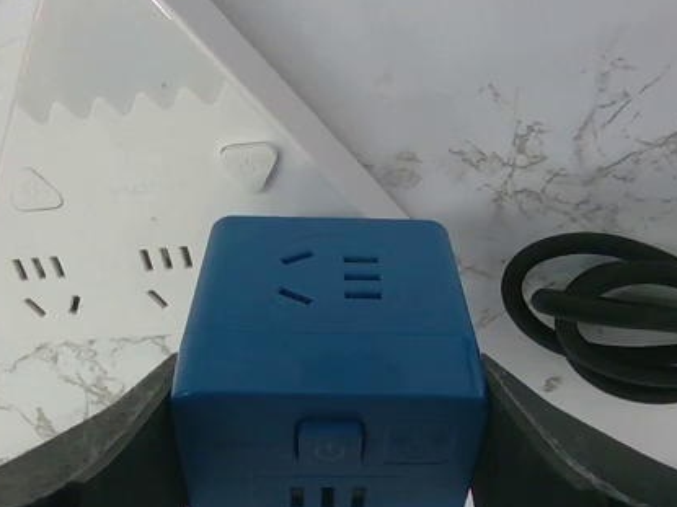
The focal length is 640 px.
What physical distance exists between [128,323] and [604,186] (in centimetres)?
16.1

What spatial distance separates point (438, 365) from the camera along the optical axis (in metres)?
0.121

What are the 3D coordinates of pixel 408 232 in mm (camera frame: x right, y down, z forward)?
(17, -5, 155)

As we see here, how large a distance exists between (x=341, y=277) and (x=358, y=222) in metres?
0.022

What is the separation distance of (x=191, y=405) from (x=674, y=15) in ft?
0.591

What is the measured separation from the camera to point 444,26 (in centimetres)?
20.0

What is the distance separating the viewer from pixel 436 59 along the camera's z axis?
0.667 ft

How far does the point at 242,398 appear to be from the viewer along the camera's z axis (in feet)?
0.376

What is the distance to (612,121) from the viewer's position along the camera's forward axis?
0.204 meters

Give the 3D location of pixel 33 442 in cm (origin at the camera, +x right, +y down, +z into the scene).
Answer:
(-12.7, 7.9, 26.1)

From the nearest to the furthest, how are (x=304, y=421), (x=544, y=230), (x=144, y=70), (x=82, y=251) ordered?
1. (x=304, y=421)
2. (x=144, y=70)
3. (x=82, y=251)
4. (x=544, y=230)

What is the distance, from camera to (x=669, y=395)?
212 mm

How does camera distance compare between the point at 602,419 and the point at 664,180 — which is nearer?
the point at 664,180

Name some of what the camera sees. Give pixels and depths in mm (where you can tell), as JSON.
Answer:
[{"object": "blue cube plug adapter", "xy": [330, 382], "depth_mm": 117}, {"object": "coiled black cable", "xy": [671, 315]}, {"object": "white power strip", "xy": [118, 136], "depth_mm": 175}]

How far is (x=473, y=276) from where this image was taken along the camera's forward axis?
0.223 meters

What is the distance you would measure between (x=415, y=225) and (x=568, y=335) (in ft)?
0.246

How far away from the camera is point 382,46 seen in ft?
0.668

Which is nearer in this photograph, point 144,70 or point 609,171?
point 144,70
